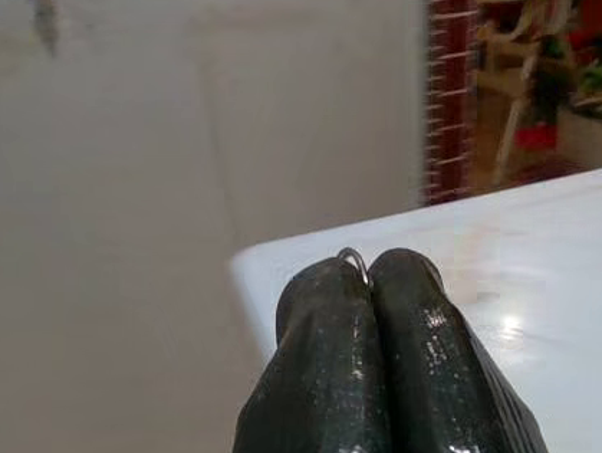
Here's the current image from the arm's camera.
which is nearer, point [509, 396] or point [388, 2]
point [509, 396]
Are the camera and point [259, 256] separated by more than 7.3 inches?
yep
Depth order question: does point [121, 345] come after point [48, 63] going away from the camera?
yep
